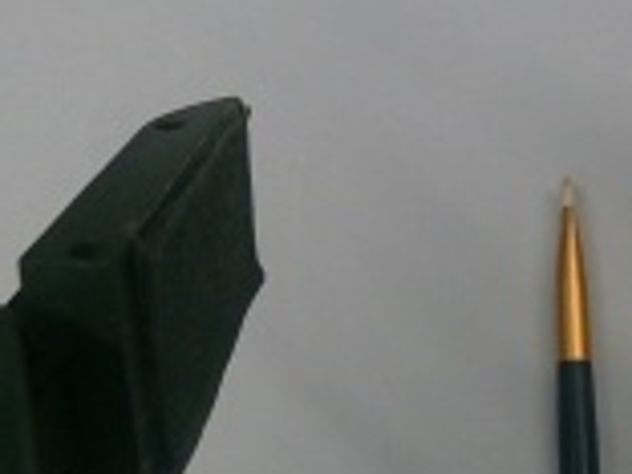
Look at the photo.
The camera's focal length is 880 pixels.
* **closer to camera (the spot at (x=512, y=66) vs the paintbrush seen at (x=577, y=427)):** The paintbrush seen at (x=577, y=427).
* **estimated depth of the spot at (x=196, y=277):** 9 centimeters.
* **the spot at (x=609, y=155) range from camera:** 21 centimeters.
* **the spot at (x=565, y=249) z distance from camera:** 19 centimeters.
* **how much farther the spot at (x=480, y=297) is than the spot at (x=70, y=427):** 12 centimeters.
* **the spot at (x=2, y=334) camera range:** 7 centimeters.
